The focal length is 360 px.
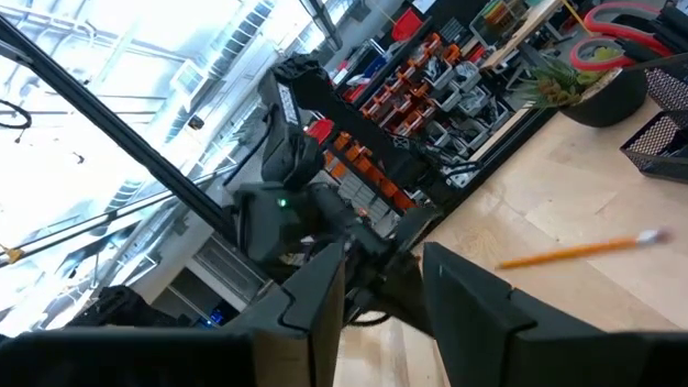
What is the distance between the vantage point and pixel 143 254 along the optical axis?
4371 mm

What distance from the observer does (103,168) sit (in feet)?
12.664

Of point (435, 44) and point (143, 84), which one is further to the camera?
point (143, 84)

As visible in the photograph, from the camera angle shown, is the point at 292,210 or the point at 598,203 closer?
the point at 292,210

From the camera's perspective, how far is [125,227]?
171.64 inches

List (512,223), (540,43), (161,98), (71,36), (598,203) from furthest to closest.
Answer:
(161,98), (540,43), (71,36), (512,223), (598,203)

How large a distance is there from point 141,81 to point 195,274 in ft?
7.568

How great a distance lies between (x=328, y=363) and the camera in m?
0.077

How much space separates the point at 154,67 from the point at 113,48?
0.632 m

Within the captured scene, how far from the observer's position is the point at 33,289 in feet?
12.413

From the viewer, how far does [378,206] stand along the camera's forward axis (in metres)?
2.897

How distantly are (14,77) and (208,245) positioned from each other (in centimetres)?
246.7

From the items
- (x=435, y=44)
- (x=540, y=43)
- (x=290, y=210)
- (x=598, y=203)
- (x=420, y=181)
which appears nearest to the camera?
(x=290, y=210)

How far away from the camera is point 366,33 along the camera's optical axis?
4536mm

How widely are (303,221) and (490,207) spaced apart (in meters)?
0.362

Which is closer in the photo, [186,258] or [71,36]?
[71,36]

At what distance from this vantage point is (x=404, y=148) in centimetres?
66.5

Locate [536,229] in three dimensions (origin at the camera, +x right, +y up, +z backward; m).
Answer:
(0.239, -0.044, -0.436)

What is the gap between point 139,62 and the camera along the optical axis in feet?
11.443

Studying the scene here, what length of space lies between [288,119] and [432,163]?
0.326 metres

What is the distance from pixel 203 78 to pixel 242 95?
1.976 feet

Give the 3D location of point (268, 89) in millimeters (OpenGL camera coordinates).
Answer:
(-113, 156, -533)

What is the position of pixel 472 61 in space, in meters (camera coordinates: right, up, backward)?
(0.818, 0.846, -2.260)
